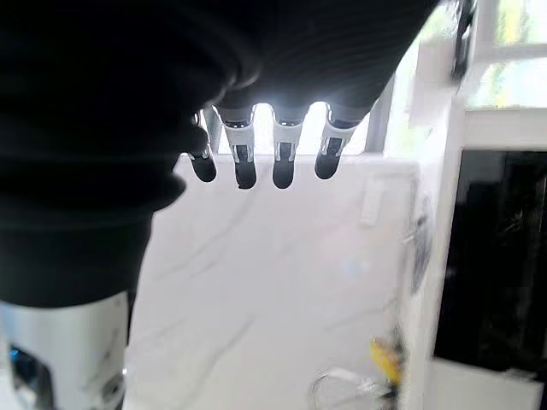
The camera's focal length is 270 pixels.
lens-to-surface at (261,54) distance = 8.5 centimetres
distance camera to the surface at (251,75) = 9.1 centimetres
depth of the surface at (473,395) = 72.0 centimetres
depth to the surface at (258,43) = 8.3 centimetres
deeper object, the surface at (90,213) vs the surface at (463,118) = The surface at (463,118)
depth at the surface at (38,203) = 8.8 centimetres
